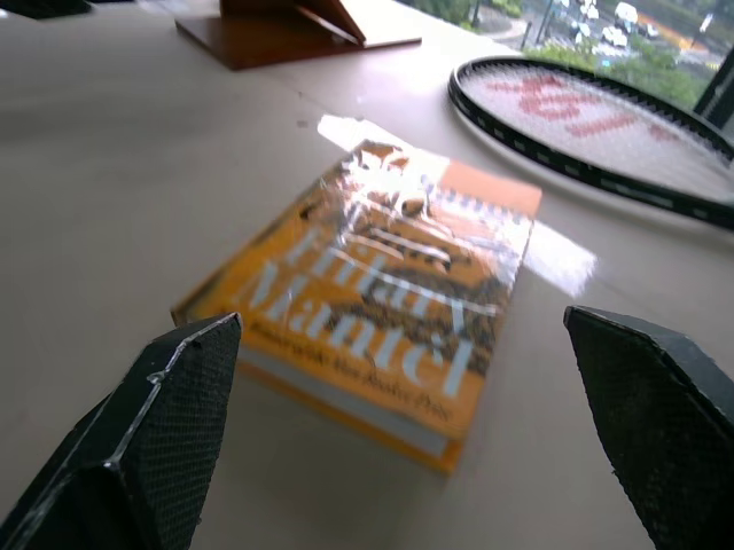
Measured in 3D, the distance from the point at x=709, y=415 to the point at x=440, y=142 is 34.1 cm.
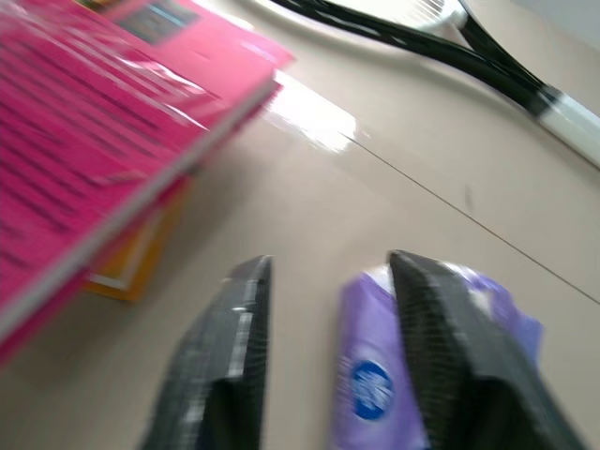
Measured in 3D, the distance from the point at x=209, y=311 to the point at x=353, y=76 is 27.8 cm.
